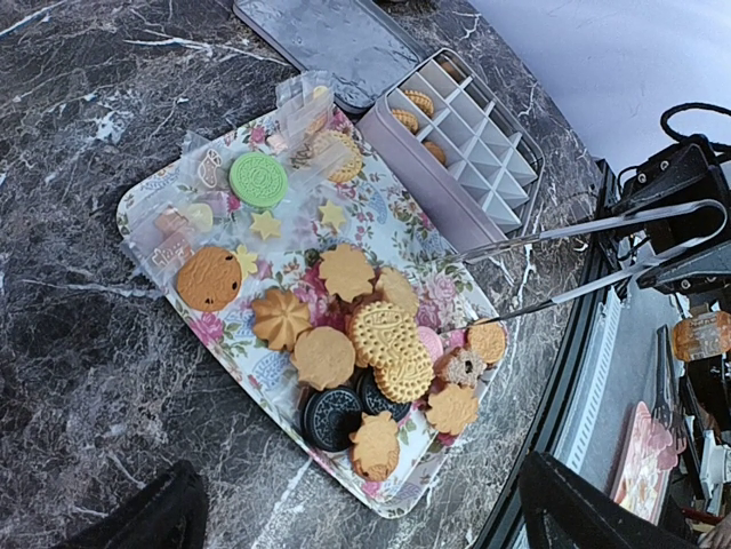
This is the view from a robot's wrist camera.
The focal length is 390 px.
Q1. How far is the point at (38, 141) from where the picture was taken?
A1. 0.200 metres

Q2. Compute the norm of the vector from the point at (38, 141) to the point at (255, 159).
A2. 0.166 metres

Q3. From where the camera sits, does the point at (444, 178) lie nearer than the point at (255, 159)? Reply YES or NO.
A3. NO

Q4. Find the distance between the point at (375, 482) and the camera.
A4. 0.257 metres

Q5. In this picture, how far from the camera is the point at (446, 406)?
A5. 0.293 metres

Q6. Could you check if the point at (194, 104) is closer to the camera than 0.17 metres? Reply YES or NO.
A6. NO

